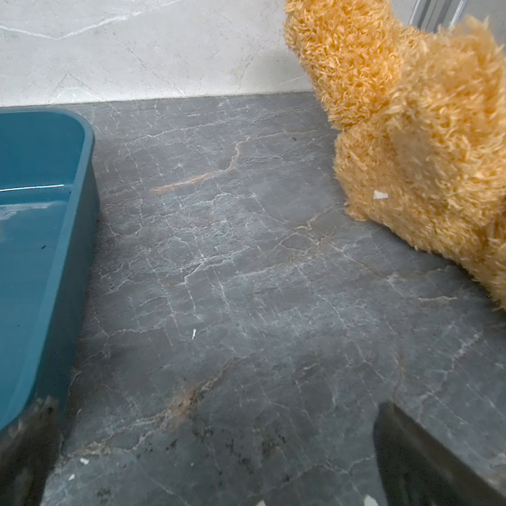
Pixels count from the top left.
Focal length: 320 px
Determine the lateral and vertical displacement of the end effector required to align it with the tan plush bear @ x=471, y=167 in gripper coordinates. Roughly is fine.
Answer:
It's 0.11 meters to the right and 0.05 meters up in the gripper's frame.
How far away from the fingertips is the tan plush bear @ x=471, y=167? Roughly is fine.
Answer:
Something like 0.15 meters.
